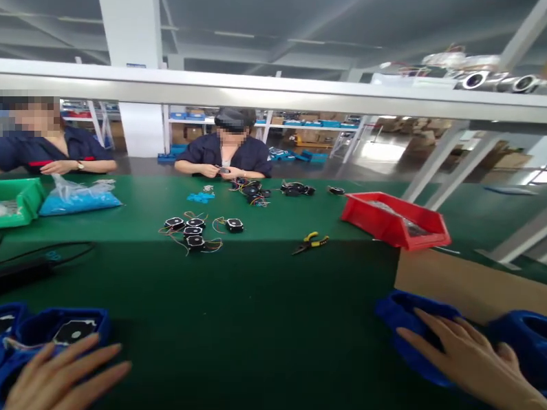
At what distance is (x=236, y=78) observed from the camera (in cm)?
35.6

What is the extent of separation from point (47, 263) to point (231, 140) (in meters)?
0.937

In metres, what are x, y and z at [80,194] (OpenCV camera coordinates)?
(-0.624, -0.045, 0.567)

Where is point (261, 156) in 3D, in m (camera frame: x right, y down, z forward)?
(-0.072, -0.342, 1.162)

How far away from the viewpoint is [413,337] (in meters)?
0.367

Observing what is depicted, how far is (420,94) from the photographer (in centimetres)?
46.8

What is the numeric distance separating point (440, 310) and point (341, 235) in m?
0.313

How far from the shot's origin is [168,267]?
45.8 centimetres

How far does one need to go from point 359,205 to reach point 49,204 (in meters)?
0.989

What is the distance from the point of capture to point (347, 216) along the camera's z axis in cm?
82.6

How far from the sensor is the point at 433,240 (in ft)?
2.377

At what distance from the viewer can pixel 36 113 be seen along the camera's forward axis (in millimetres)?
644

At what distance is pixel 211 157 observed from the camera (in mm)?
1093

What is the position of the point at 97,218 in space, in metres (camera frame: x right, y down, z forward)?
(-0.589, 0.060, 0.603)

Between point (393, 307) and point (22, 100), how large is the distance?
57.22 inches

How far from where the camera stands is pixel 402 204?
0.855 metres
